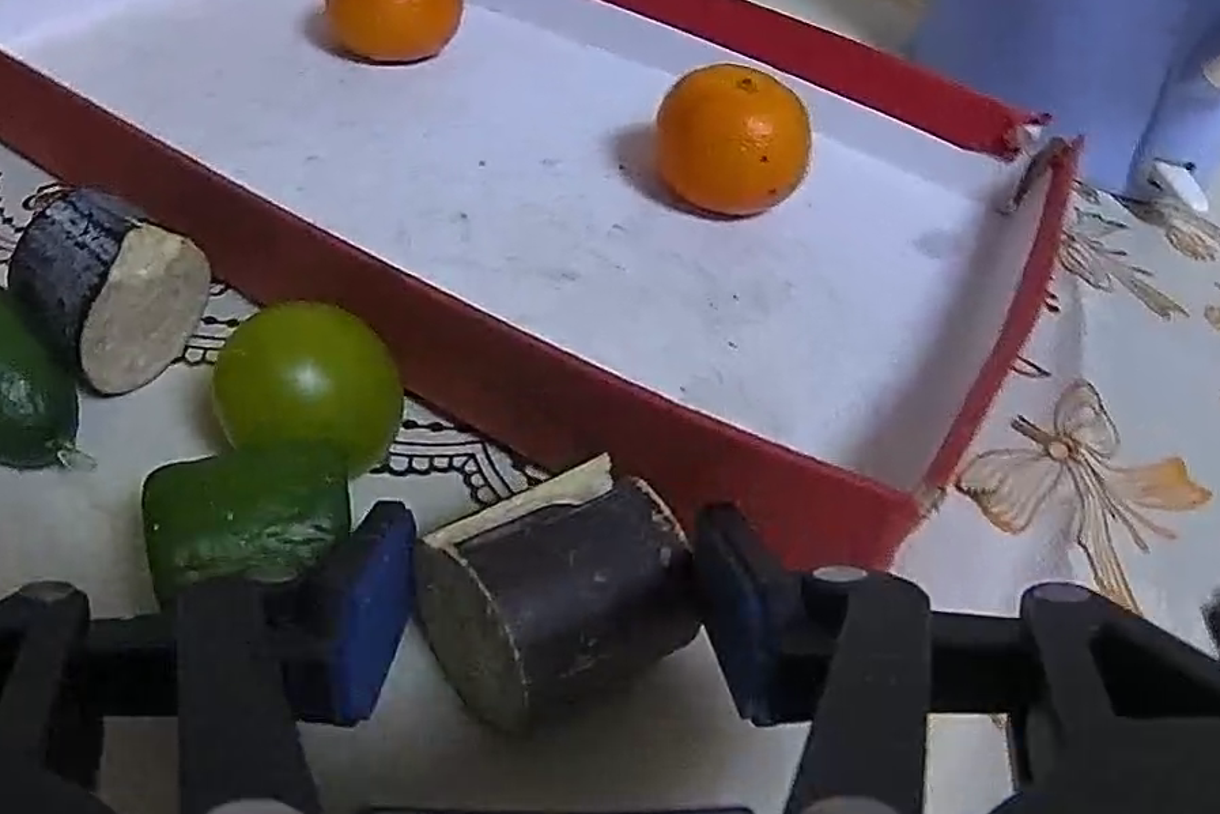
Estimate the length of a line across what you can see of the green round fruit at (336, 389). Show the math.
Actual span ≈ 3.4 cm
Edges: (216, 359), (403, 407)
Span in pixels = √((403 − 216)² + (407 − 359)²) = 193 px
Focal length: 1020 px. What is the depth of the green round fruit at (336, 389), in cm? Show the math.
Depth = focal length × actual span ÷ span in pixels = 1020 × 3.4 ÷ 193 = 18.0 cm
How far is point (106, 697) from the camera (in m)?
0.084
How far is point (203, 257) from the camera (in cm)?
20.1
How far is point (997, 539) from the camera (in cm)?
20.2
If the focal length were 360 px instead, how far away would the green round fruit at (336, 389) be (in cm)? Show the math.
Depth = focal length × actual span ÷ span in pixels = 360 × 3.4 ÷ 193 = 6.3 cm
